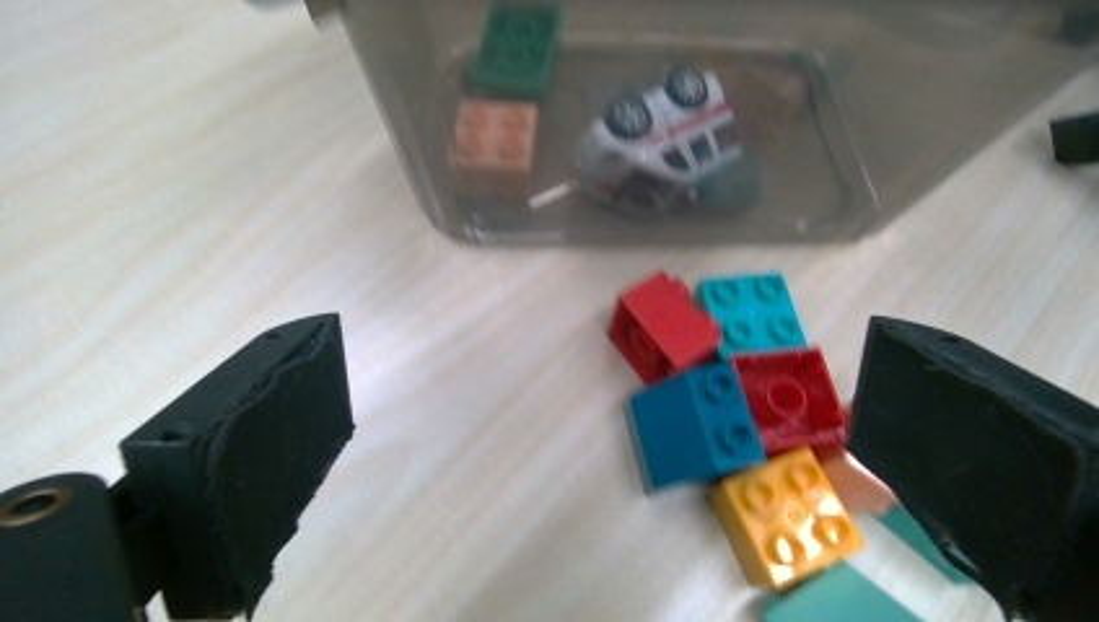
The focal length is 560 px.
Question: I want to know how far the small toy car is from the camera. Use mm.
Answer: 164 millimeters

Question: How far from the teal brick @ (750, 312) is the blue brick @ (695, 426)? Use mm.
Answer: 52 millimeters

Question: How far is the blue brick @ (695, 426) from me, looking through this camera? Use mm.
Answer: 172 millimeters

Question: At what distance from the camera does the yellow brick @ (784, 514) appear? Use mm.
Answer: 168 millimeters

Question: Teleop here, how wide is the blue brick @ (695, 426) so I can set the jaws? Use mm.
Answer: 37 millimeters

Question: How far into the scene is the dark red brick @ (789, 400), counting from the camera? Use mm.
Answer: 186 millimeters

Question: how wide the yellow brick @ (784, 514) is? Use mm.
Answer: 35 millimeters

